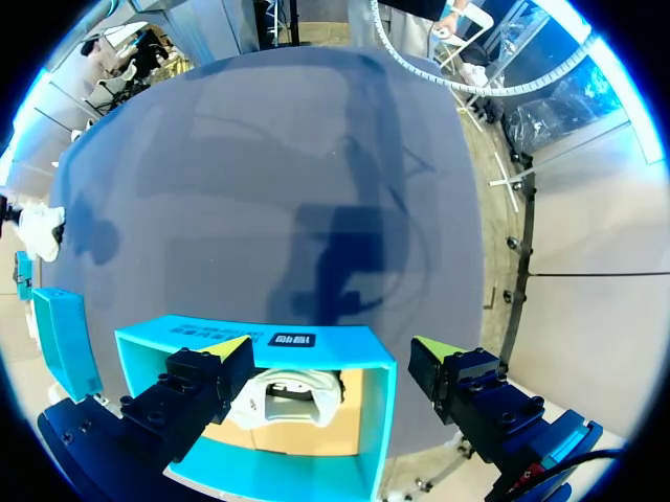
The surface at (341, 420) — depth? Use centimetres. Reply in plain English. The surface at (341, 420) sits 32.1 centimetres from the camera.
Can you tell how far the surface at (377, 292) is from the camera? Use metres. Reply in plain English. Seen from the camera, the surface at (377, 292) lies at a depth of 0.341 metres.
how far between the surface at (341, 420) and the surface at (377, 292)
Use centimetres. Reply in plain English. The estimated distance from the surface at (377, 292) to the surface at (341, 420) is 24.9 centimetres.
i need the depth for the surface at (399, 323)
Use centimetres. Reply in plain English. The estimated depth of the surface at (399, 323) from the camera is 34.0 centimetres.
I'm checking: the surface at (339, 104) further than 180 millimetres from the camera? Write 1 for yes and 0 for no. 1
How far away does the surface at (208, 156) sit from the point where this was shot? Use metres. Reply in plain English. The surface at (208, 156) sits 0.342 metres from the camera.
